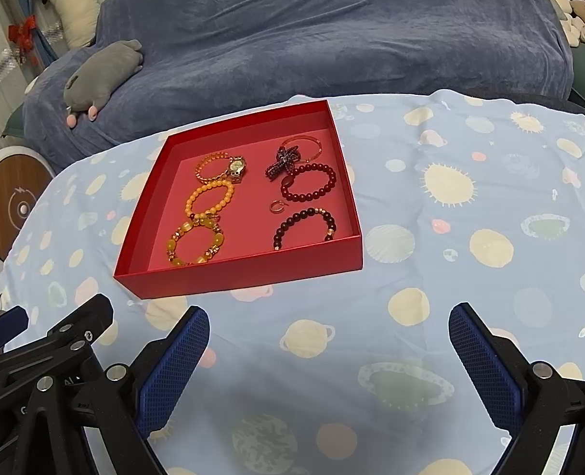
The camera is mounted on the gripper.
Which one is closer up, the surface at column 316, row 201 or the shallow red tray at column 241, row 276? Answer: shallow red tray at column 241, row 276
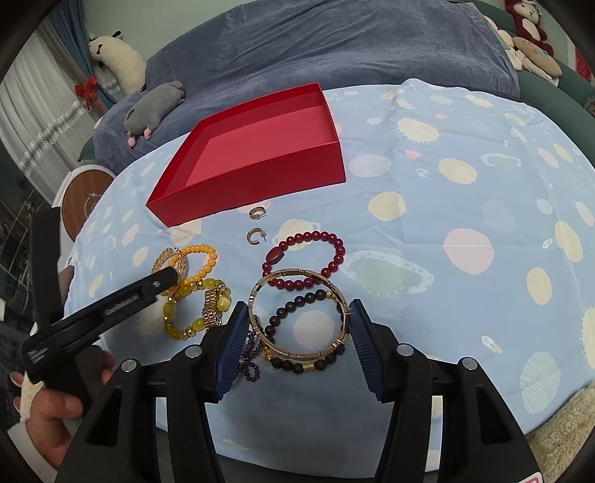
Which one is closer up, the empty red box at column 260, row 148 or the gold watch at column 211, row 308? Answer: gold watch
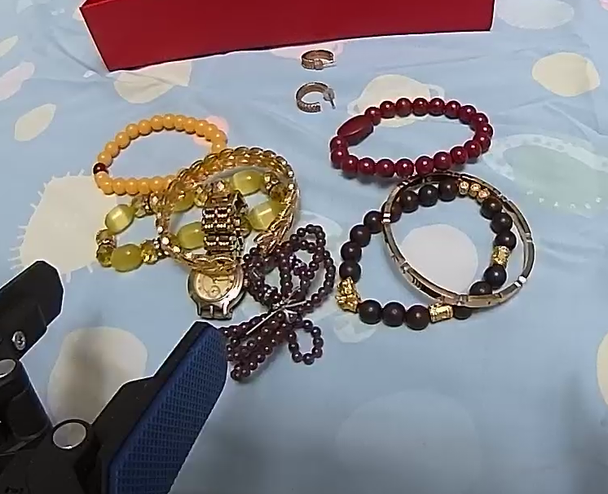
Which one is closer up, the empty red box at column 306, row 11 or the gold watch at column 220, row 251? Answer: gold watch
